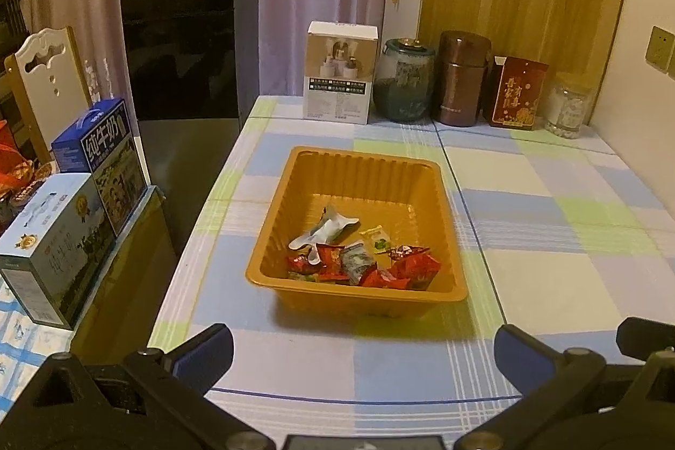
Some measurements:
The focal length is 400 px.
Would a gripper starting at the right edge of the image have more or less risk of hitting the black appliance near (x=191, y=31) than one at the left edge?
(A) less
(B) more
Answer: A
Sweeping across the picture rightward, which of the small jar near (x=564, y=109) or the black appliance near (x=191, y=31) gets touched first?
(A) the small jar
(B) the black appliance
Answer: B
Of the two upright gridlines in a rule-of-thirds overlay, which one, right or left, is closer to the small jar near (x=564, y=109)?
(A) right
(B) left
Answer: A
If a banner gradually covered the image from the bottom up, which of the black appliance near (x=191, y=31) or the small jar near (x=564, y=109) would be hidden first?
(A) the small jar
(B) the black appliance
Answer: A
